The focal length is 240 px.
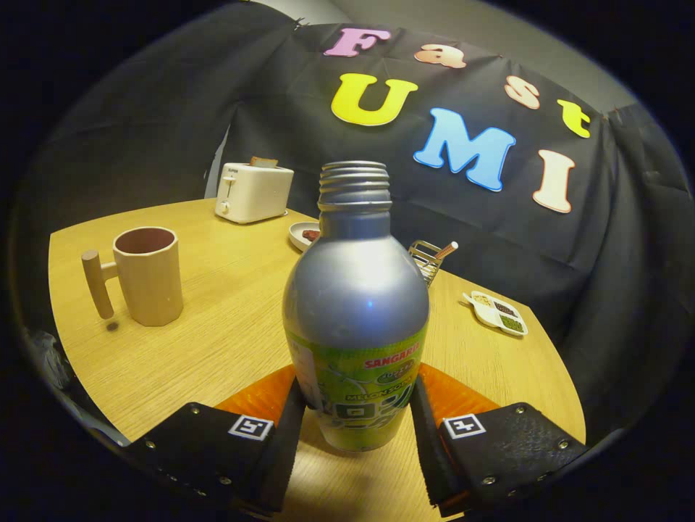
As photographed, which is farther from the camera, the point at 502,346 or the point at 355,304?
the point at 502,346

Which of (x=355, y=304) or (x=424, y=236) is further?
(x=424, y=236)

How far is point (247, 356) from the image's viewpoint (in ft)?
0.709

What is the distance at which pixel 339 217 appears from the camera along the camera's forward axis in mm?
84

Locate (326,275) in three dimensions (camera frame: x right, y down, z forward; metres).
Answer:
(-0.007, 0.006, 0.080)

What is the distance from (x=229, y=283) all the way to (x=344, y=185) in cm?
31.8

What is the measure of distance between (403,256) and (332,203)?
3.5cm

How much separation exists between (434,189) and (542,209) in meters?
0.407

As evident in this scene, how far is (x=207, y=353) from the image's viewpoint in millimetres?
202

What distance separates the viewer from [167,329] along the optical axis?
0.210 metres

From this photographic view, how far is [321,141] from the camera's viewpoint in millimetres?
816

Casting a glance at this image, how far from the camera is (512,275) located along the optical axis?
0.688 m

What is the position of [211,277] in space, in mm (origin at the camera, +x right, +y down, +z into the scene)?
(-219, 27, 336)

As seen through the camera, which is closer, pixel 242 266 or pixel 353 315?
pixel 353 315

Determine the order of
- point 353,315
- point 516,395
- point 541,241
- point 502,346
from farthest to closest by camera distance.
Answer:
point 541,241 → point 502,346 → point 516,395 → point 353,315

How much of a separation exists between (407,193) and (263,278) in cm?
59.9

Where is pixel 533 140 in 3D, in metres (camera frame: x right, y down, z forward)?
(0.655, -0.515, 0.541)

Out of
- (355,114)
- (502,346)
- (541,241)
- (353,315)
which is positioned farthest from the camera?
(355,114)

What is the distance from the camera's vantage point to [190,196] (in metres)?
0.970

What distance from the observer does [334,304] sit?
7.6 centimetres

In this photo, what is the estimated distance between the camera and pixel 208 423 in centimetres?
5.6

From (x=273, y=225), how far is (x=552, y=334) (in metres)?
1.097

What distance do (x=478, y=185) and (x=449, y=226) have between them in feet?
0.646
